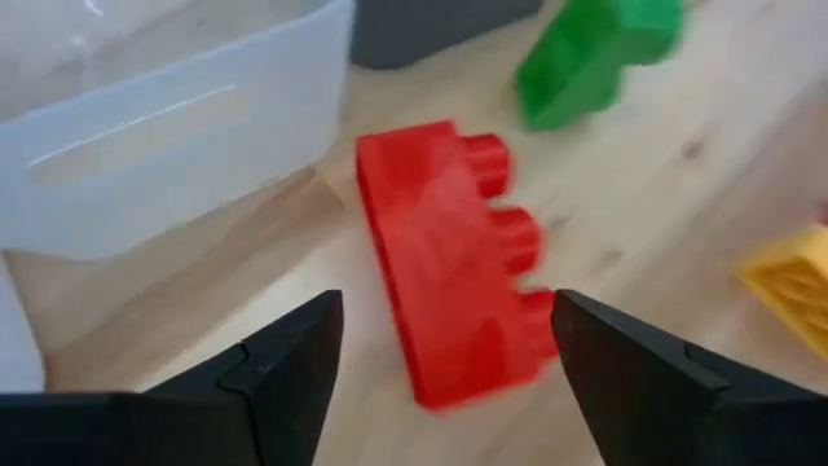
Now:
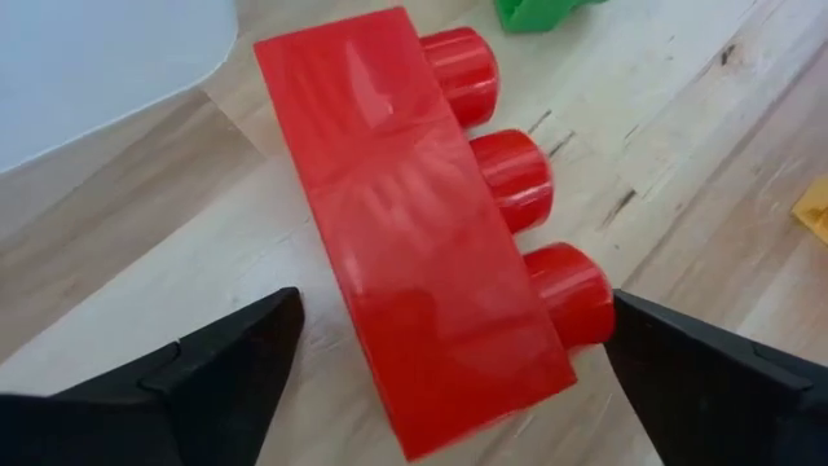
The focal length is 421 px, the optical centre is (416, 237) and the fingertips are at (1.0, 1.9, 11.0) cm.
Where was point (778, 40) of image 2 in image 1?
[730, 143]
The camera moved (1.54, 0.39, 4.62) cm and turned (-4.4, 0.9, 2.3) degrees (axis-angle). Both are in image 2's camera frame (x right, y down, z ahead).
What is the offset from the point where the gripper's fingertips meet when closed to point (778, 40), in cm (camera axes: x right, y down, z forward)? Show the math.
In image 1: (730, 143)
Lens distortion: small
Corrected for the turn = (730, 143) rotated by (4.4, -0.9, -2.3) degrees = (722, 97)
Disparity in y = 97 − 40 = 57 px
Pixels from centre = 97 − 237 = -140 px
Depth = (focal length × move down − pixels from centre × move ahead) / disparity = (421 × 0.39 − (-140) × 4.62) / 57 = (164.19 − (-646.8)) / 57 = 810.99 / 57 = 14.2 cm
Right of the camera ≈ 12.4 cm
Down from the camera ≈ -6.7 cm
From the fingertips = (right, down, depth) − fingertips = (12.4, -6.7, 14.2) − (1.0, 1.9, 11.0) = (11.4, -8.6, 3.2) cm
Would closing now pinch that exact spot? no
